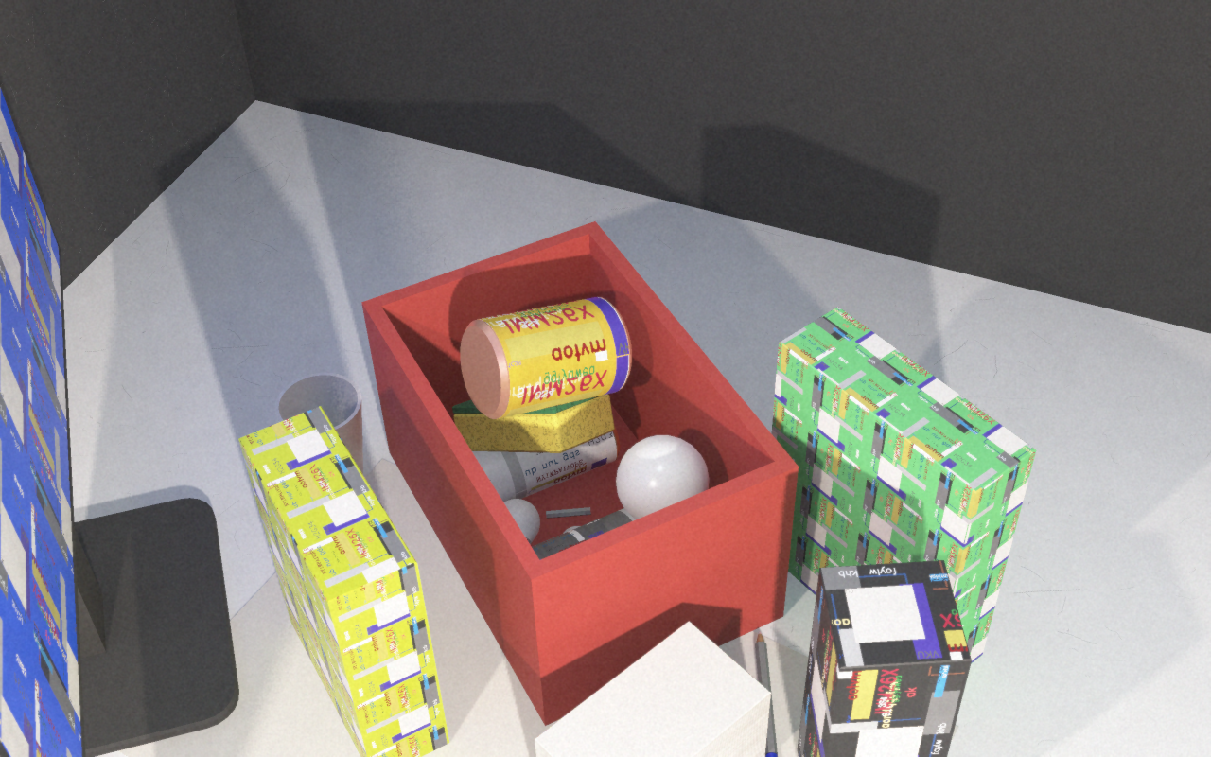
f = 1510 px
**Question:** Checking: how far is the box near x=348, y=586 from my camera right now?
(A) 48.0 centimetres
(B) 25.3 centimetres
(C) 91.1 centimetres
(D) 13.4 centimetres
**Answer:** C

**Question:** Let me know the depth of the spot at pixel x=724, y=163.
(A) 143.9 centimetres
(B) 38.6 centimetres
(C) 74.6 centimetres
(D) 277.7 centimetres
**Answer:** A

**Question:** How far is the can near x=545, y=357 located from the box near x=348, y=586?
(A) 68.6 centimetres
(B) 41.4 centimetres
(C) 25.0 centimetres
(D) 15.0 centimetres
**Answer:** C

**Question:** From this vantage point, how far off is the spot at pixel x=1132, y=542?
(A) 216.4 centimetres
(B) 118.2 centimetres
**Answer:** B

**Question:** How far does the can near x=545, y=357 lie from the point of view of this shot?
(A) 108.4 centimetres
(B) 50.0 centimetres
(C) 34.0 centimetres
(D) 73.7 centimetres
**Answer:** A

